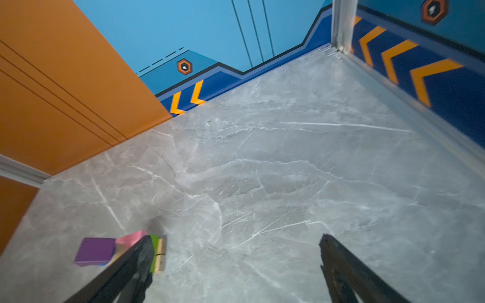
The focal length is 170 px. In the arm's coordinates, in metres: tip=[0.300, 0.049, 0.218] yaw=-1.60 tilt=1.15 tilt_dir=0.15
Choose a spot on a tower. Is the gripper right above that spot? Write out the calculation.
Tower: at (99, 250)
Where the gripper would land: (289, 268)
Gap right in the picture ≈ -0.249 m
Gap up in the picture ≈ 0.021 m
Picture right, in the arm's axes = (cos(yaw), sin(yaw)) = (cos(-1.60), sin(-1.60)) = (-0.029, -1.000)
Picture up, in the arm's axes = (-sin(yaw), cos(yaw)) = (1.000, -0.029)
Move = gap right * picture right + gap up * picture up = -0.249 * (-0.029, -1.000) + 0.021 * (1.000, -0.029) = (0.028, 0.248) m
Goal = tip + move = (0.300, 0.049) + (0.028, 0.248) = (0.328, 0.297) m
Distance to move = sqrt(0.028^2 + 0.248^2) = 0.250 m
Lined up (within 0.02 m)? 0.250 >= 0.02, so no
